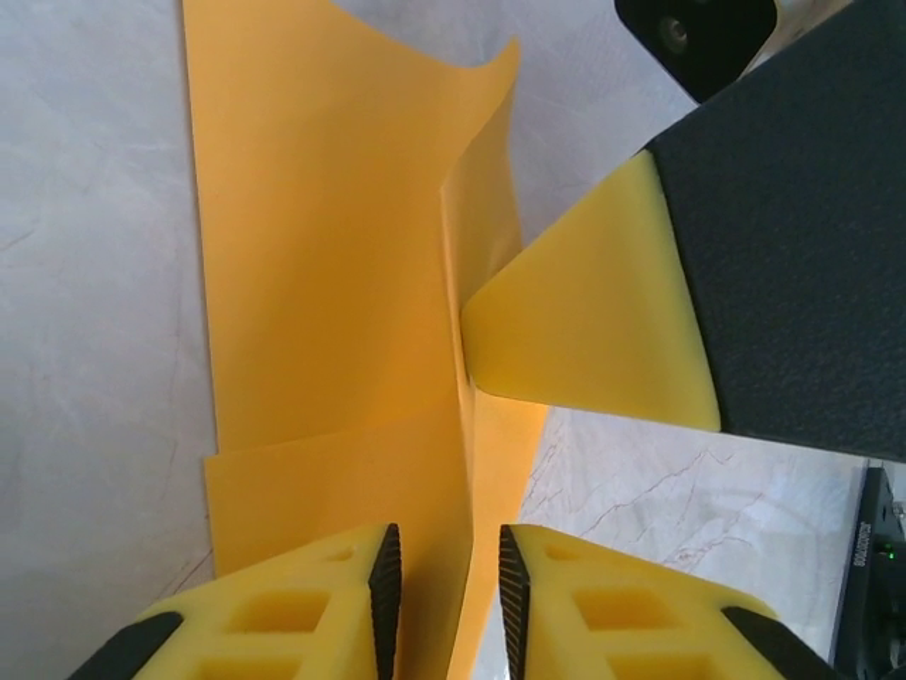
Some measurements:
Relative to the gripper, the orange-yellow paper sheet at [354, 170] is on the left.
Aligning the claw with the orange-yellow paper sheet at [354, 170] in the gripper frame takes 2 cm to the left and 5 cm up.
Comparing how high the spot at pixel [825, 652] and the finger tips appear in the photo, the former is lower.
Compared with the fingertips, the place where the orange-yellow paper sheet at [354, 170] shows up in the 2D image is higher.
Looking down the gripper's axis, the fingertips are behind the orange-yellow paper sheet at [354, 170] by 6 cm.
